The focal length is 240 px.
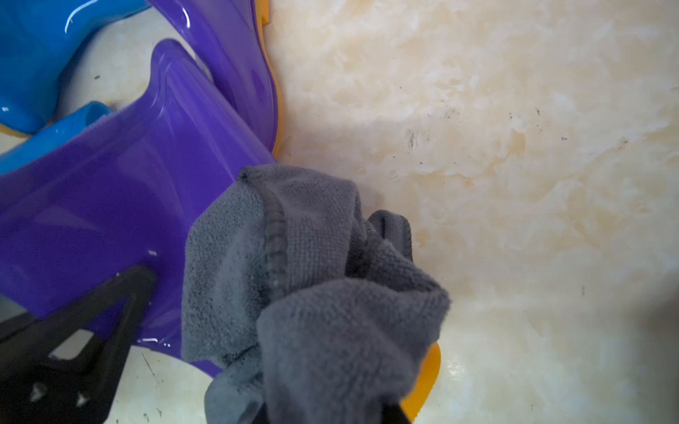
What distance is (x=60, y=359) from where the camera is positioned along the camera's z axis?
0.433 feet

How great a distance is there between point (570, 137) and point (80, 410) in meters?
0.381

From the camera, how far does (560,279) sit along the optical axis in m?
0.188

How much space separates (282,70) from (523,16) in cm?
24.6

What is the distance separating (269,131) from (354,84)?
98 millimetres

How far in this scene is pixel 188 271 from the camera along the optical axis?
91 mm

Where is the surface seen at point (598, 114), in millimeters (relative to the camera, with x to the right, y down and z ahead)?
(231, -72, 204)

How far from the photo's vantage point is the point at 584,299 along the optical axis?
184 millimetres

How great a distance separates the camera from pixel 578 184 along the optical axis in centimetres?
19.8

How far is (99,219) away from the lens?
5.86 inches

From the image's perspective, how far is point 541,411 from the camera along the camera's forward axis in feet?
0.578

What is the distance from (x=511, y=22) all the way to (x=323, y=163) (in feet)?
0.735

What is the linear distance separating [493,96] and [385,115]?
100 millimetres

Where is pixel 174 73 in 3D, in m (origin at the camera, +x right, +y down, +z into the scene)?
(-0.105, -0.081, 0.158)

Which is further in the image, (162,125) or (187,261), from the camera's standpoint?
(162,125)

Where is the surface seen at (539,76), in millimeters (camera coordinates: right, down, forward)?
(192, -109, 218)

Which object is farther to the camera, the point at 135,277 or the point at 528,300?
the point at 528,300

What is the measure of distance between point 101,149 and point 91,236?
0.165 feet

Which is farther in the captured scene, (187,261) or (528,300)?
(528,300)

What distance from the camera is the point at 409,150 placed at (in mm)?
225

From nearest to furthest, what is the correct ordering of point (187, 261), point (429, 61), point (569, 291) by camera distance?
point (187, 261) < point (569, 291) < point (429, 61)

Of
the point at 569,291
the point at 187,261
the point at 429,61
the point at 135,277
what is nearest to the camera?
the point at 187,261

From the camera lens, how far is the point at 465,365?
18.8 cm
